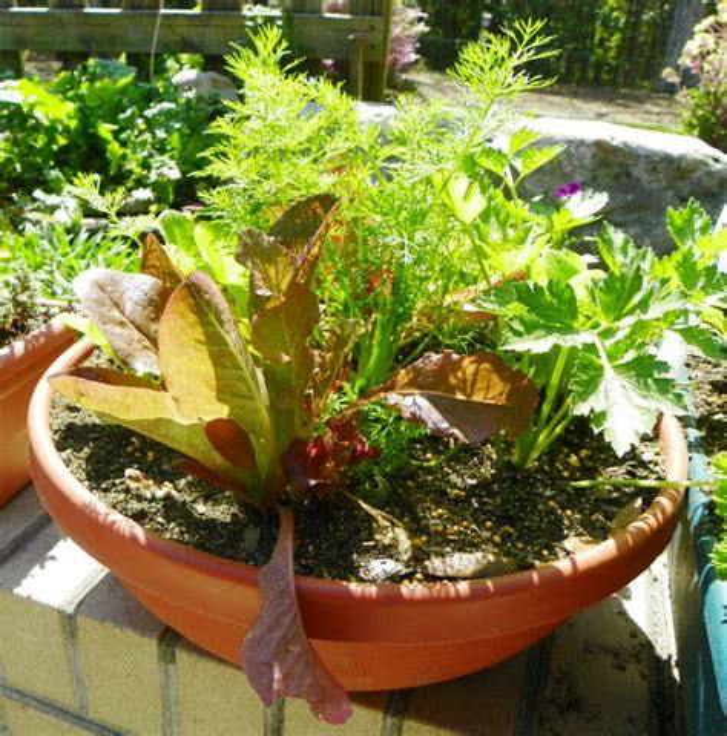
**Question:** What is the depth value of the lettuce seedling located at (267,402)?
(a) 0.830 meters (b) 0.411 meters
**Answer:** (a) 0.830 meters

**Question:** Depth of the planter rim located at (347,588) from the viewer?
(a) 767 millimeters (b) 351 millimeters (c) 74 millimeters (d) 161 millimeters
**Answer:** (a) 767 millimeters

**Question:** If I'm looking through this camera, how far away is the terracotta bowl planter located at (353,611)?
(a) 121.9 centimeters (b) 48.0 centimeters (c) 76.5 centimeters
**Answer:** (c) 76.5 centimeters

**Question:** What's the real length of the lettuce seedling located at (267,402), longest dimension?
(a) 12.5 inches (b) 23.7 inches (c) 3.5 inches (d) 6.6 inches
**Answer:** (a) 12.5 inches

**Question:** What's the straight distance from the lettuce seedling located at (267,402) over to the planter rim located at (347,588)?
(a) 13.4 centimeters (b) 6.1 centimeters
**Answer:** (a) 13.4 centimeters

